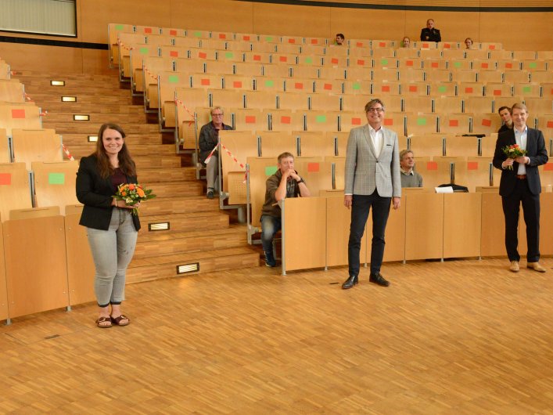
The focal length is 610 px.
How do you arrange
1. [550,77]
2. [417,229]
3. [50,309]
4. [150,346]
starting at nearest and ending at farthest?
1. [150,346]
2. [50,309]
3. [417,229]
4. [550,77]

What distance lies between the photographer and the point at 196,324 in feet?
9.81

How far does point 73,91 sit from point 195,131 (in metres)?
2.24

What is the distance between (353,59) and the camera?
332 inches

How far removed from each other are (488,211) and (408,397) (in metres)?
2.57

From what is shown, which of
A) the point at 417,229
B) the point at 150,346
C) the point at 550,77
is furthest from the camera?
the point at 550,77

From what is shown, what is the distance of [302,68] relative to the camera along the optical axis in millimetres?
7483

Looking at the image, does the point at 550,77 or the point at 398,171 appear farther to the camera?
the point at 550,77

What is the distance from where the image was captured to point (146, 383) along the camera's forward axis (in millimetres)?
2302

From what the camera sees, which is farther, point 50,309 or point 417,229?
point 417,229

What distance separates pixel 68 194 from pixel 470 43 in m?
7.73

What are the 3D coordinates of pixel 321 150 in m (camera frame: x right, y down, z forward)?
(0.38, -0.48, 5.10)

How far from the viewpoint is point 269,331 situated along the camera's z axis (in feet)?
9.38

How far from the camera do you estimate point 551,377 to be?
2.24 m

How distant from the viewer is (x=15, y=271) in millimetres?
3061

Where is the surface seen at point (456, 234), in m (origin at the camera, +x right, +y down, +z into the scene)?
(1.30, 0.19, 4.31)

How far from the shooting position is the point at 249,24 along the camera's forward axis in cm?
975

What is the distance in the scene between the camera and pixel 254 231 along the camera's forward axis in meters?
4.32

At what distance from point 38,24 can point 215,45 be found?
241cm

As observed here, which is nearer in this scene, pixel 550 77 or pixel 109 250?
pixel 109 250

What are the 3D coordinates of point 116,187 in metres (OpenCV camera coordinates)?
(-0.72, -0.09, 2.79)

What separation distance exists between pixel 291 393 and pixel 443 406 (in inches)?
21.0

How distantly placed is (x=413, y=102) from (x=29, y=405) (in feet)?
17.6
